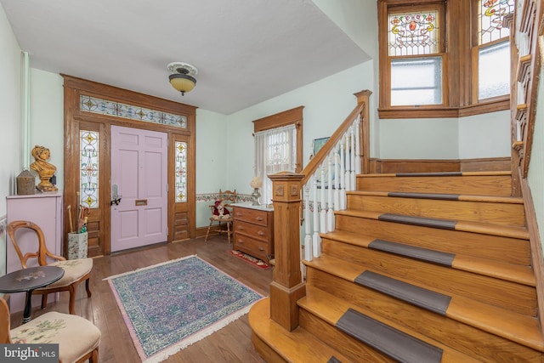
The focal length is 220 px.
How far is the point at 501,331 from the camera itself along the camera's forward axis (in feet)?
3.33

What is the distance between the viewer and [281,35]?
2.46 meters

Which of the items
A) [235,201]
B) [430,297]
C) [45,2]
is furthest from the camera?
[235,201]

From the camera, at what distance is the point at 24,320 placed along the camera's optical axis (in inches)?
64.8

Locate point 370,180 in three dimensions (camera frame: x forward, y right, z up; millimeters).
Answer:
(2510, 1113, 10)

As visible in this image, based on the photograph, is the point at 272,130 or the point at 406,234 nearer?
the point at 406,234

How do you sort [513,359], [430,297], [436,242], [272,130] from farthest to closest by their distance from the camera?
[272,130]
[436,242]
[430,297]
[513,359]

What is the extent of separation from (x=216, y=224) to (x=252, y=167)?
1582mm

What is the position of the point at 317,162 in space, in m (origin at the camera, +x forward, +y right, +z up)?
(1.88, 0.39, 0.16)

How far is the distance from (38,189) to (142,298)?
6.76 feet

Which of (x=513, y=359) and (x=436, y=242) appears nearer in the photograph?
(x=513, y=359)

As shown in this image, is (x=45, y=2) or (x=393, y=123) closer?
(x=45, y=2)

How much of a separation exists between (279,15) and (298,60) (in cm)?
85

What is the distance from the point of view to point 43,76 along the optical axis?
324cm

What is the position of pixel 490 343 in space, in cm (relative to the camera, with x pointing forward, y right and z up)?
(106, 104, -77)

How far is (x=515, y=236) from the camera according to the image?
1.29m

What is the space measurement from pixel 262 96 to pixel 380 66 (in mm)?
2084

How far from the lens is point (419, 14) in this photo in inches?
119

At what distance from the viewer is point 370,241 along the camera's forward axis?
5.88 feet

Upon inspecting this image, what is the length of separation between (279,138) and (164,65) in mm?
2116

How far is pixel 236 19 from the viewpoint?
2.23 metres

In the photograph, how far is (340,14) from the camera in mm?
2361

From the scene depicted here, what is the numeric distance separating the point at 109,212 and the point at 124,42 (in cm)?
265
